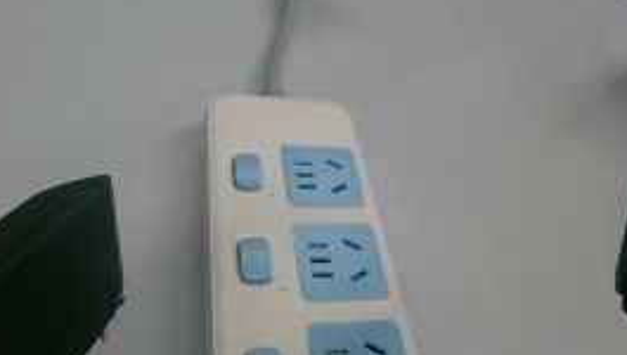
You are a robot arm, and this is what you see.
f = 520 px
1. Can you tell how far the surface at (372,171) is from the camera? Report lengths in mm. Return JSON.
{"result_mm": 275}
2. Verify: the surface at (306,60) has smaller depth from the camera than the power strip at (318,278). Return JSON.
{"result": false}
